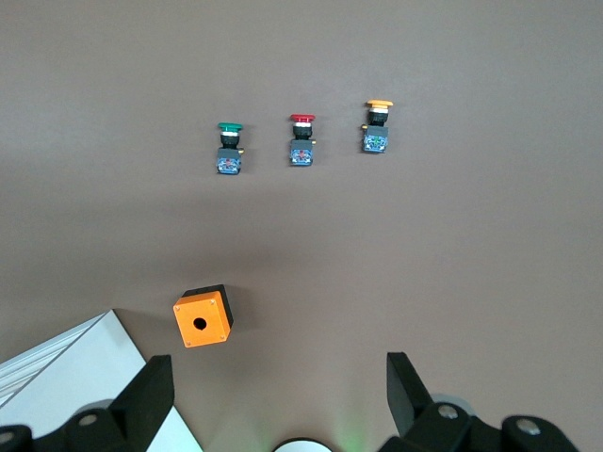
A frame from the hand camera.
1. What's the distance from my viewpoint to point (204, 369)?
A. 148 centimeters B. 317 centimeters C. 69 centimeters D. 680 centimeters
C
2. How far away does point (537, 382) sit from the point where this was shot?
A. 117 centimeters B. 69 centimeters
B
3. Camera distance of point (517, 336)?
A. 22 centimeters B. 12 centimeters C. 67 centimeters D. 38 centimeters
C
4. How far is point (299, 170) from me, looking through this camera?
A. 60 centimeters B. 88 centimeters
A
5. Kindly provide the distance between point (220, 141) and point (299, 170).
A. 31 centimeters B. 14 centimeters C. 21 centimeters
B
